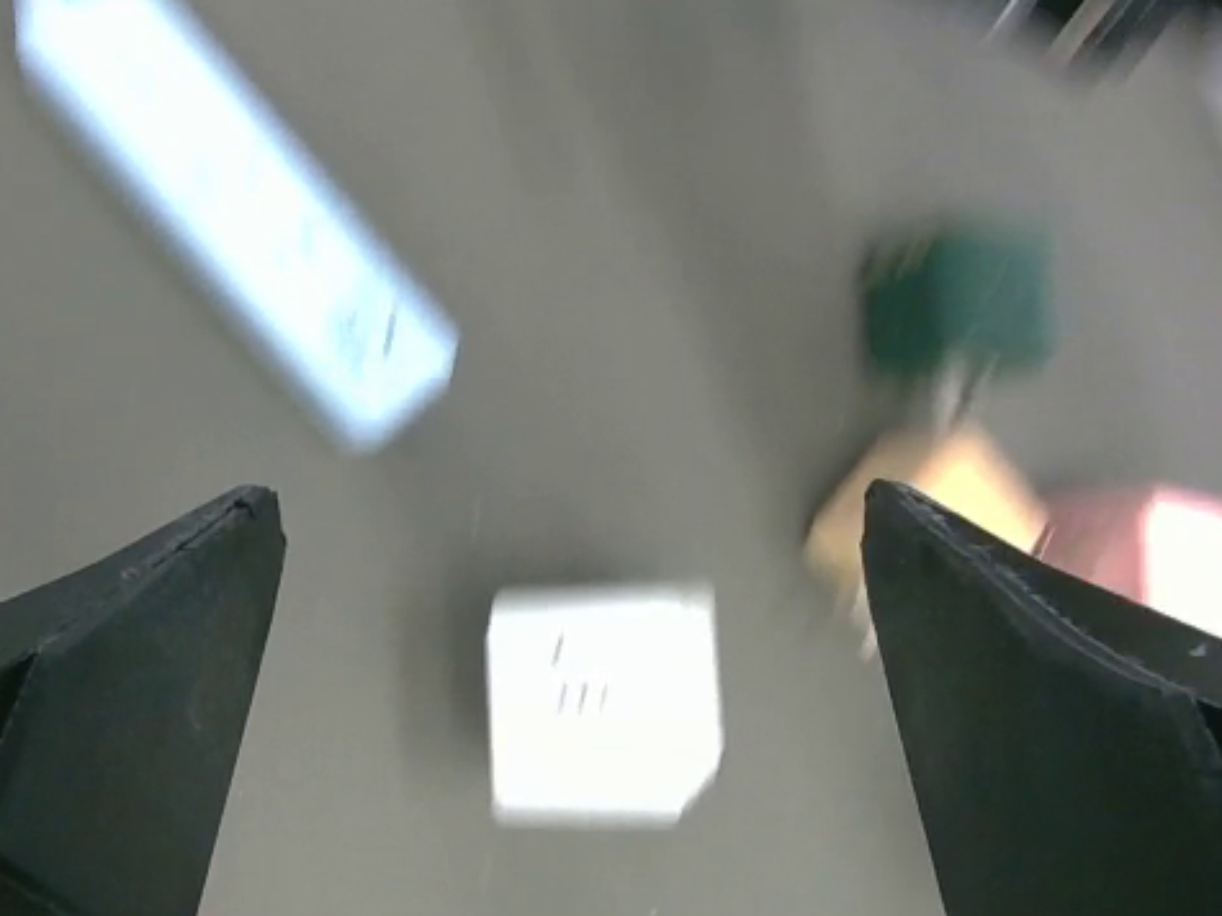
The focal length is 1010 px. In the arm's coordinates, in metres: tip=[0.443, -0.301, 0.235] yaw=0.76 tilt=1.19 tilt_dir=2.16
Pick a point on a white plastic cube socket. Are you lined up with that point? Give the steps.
White plastic cube socket: at (603, 675)
Spot straight below the gripper: (336, 605)
Gap right in the picture ~ 0.070 m
Gap up in the picture ~ -0.022 m
Picture right, in the arm's axes = (cos(yaw), sin(yaw)) = (cos(0.76), sin(0.76)) = (0.725, 0.689)
Picture up, in the arm's axes = (-sin(yaw), cos(yaw)) = (-0.689, 0.725)
Move = gap right * picture right + gap up * picture up = 0.070 * (0.725, 0.689) + (-0.022) * (-0.689, 0.725) = (0.066, 0.032) m
Goal = tip + move = (0.443, -0.301) + (0.066, 0.032) = (0.509, -0.269) m
Length of the move = sqrt(0.066**2 + 0.032**2) = 0.073 m
Lined up (within 0.02 m)? 0.073 >= 0.02, so no
